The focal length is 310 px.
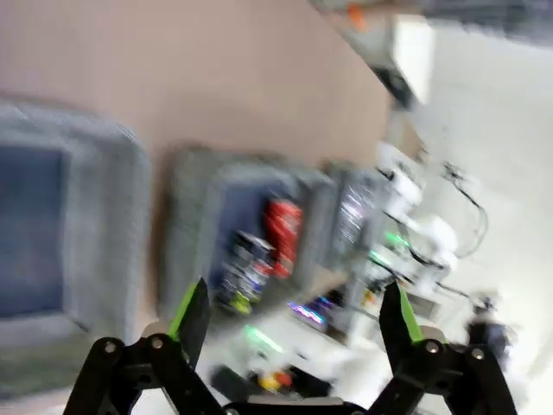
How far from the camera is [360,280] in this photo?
1.860m

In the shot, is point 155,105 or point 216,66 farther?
point 216,66

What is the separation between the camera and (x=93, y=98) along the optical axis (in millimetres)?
237

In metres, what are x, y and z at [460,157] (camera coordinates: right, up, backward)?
(2.042, 0.618, -3.158)

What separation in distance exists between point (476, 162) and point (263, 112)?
11.335 feet

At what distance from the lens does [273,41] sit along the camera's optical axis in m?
0.407

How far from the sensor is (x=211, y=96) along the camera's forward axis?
35.4 centimetres

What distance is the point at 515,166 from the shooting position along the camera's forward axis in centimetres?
279.4

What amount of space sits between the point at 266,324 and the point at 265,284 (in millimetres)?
389

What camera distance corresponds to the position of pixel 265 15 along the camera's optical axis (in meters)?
0.376

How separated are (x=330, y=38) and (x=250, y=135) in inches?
10.73

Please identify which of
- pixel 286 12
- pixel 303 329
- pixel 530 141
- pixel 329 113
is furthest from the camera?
pixel 530 141

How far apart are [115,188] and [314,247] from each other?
37.9 cm

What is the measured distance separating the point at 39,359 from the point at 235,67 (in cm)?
39.6

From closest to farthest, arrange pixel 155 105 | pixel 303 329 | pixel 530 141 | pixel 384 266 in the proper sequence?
pixel 155 105
pixel 303 329
pixel 384 266
pixel 530 141

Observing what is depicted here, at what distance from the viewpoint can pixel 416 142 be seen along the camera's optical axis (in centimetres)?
222.9

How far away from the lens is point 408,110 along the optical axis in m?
3.017

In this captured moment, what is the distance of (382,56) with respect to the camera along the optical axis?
2814 millimetres

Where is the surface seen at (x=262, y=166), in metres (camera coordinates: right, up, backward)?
(-0.021, 0.051, -0.353)

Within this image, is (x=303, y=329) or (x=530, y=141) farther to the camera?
(x=530, y=141)

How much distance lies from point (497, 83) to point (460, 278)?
227.3 centimetres

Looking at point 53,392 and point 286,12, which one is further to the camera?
point 286,12

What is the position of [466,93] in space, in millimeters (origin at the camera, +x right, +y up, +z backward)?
(2142, 1368, -3026)
